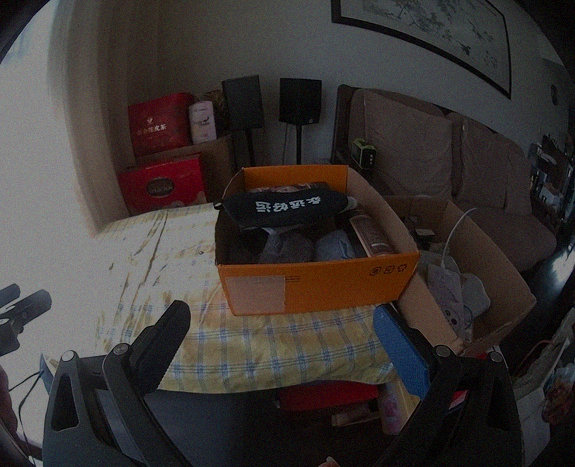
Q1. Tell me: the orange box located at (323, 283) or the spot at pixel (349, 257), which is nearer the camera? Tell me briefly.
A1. The orange box located at (323, 283) is closest.

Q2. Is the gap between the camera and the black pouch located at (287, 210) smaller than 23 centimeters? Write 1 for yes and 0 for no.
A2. 0

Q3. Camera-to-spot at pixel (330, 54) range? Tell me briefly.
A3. 82.1 centimeters from the camera.

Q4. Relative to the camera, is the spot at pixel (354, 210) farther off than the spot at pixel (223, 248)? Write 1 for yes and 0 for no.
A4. 1

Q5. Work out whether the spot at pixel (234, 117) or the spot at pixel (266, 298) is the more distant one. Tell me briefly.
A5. Probably the spot at pixel (234, 117).

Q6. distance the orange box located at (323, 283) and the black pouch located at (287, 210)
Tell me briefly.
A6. ~11.6 centimeters

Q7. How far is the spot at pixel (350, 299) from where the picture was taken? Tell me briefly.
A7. About 26.9 centimeters from the camera.

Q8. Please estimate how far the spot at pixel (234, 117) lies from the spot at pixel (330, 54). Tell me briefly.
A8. My estimate is 64.2 centimeters.

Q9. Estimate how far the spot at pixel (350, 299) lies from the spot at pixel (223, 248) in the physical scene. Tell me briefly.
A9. About 17.8 centimeters apart.

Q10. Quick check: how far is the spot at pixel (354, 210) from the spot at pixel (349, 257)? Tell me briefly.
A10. 10.2 centimeters

